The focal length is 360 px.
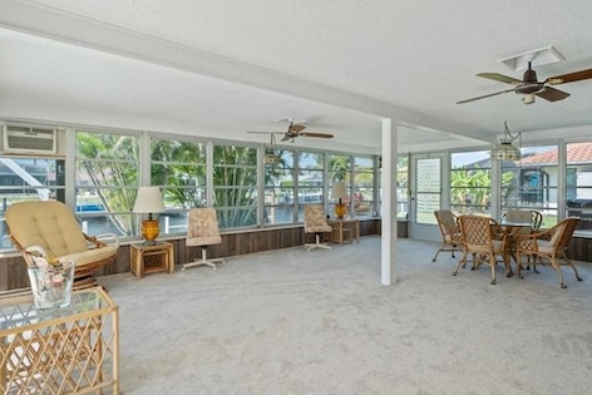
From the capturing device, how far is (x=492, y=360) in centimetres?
235

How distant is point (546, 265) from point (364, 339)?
3.95 metres

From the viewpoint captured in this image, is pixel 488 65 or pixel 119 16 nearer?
pixel 119 16

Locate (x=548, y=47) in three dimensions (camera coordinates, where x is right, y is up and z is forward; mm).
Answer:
(1842, 1097, 2401)

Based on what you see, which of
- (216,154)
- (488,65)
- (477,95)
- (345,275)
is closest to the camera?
(488,65)

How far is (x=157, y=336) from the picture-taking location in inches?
119

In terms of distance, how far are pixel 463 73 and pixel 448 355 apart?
238 cm

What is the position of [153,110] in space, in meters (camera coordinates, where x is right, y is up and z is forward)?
(-1.88, 1.17, 5.09)

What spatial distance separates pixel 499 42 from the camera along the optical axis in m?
2.38

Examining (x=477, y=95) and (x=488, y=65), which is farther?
(x=477, y=95)

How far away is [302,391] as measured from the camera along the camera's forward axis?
6.96 feet

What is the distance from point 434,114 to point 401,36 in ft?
8.99

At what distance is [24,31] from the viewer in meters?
2.22

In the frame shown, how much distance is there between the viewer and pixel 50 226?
4471mm

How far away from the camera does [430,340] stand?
2708 mm

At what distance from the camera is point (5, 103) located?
4.72 metres

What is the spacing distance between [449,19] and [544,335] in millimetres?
2555

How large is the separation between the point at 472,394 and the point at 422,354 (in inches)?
20.8

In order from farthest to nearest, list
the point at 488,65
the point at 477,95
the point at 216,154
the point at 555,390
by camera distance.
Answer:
the point at 216,154 > the point at 477,95 > the point at 488,65 > the point at 555,390

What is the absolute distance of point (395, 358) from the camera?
2459mm

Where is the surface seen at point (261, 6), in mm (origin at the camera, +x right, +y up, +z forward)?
(-187, 1104, 2112)

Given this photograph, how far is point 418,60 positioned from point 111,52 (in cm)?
222
